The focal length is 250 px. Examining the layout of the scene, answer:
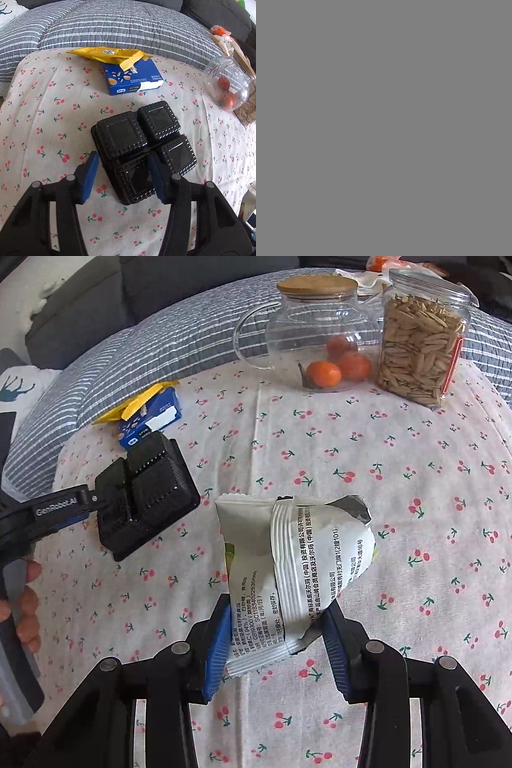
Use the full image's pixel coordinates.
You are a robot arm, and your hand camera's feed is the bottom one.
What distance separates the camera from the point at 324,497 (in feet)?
0.649

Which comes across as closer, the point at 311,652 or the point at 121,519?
the point at 311,652

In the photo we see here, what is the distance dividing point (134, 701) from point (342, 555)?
0.098 metres

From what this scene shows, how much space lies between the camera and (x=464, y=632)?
0.119 m

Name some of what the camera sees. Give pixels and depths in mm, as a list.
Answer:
- white snack wrapper (297, 567): 101 mm

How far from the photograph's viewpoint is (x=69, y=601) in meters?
0.235

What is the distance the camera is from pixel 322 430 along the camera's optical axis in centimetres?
23.0

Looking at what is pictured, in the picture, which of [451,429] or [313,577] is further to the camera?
[451,429]

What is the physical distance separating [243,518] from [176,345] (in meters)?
0.388

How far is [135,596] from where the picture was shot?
211 millimetres

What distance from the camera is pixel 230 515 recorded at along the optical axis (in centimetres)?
12.3

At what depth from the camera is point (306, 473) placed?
0.213 m

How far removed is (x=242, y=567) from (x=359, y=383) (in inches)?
9.95

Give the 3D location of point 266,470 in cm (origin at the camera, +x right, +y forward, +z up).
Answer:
(0.9, 22.5, 3.7)

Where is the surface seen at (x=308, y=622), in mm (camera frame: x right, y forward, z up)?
(22, 99, -48)

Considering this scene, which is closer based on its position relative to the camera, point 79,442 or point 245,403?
point 245,403

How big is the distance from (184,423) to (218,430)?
0.060m

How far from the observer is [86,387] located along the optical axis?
1.544 ft
